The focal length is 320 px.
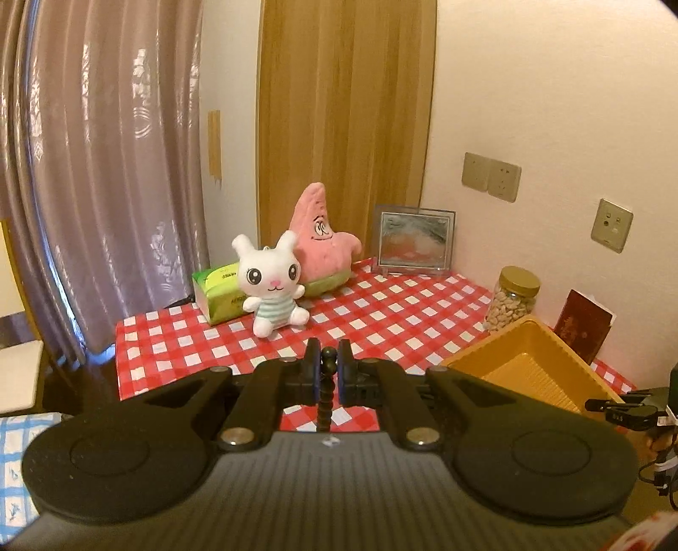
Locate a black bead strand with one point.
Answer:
[326,381]

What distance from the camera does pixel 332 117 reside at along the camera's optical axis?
644 mm

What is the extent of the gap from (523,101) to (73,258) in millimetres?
1740

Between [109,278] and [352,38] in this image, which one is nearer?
[352,38]

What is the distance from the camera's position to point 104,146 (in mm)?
1000

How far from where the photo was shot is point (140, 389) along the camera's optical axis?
0.418 m

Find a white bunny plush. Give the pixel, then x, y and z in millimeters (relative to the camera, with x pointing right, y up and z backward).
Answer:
(273, 284), at (-102, -29, -553)

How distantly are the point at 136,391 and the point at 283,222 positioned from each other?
1.521 ft

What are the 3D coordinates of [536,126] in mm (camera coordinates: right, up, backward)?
(458, 316, -540)

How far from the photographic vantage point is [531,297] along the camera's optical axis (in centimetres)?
53.1

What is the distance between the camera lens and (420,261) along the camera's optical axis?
80.3cm

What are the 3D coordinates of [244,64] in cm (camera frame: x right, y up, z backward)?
(-19.0, 45.1, -57.5)

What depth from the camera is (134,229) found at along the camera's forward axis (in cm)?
123.5

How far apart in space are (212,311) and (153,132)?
0.990 metres

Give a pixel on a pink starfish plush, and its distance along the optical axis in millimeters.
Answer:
(321, 242), 655 millimeters

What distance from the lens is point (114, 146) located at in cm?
103.5

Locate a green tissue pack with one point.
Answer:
(215,296)

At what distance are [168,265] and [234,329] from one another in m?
1.012

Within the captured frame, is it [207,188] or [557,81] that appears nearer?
[557,81]

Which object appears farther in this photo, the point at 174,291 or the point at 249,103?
the point at 174,291

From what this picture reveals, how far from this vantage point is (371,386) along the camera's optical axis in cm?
9.5
